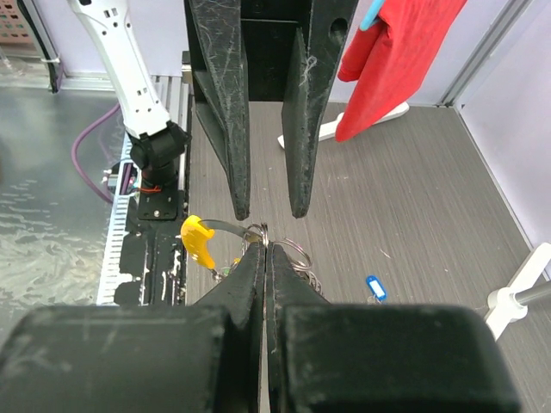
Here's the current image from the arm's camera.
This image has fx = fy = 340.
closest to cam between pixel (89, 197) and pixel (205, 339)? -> pixel (205, 339)
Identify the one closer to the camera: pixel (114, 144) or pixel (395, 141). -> pixel (114, 144)
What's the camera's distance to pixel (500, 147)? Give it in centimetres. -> 80.0
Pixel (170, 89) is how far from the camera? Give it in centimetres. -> 80.7
